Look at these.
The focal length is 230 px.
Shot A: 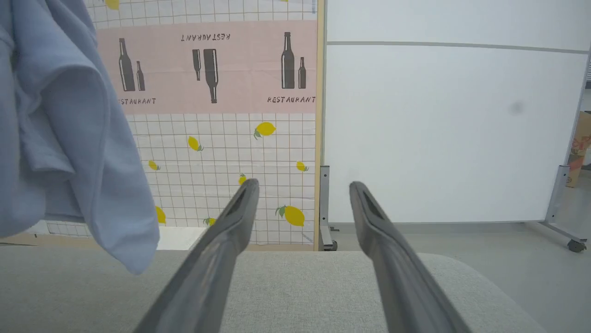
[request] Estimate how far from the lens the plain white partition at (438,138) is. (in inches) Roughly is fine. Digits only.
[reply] 40
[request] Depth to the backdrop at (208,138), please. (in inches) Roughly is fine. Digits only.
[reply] 34
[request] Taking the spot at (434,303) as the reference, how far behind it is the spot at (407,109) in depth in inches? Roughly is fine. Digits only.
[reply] 37
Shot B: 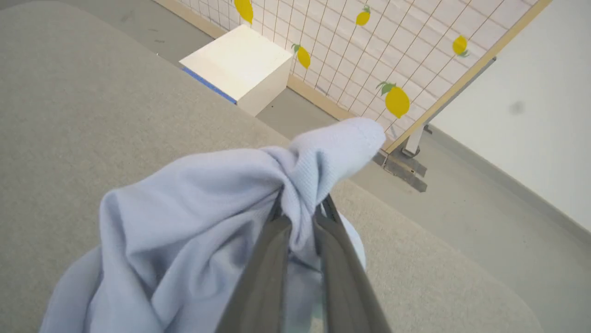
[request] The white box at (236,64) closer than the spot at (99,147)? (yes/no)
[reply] No.
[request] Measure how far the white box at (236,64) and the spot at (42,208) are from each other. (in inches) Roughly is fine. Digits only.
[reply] 24
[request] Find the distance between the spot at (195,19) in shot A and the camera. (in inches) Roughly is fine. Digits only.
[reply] 30
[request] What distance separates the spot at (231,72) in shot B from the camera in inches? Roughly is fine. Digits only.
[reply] 27
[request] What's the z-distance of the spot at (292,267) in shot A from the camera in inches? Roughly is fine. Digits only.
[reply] 16
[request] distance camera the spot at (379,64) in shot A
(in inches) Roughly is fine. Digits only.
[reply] 37
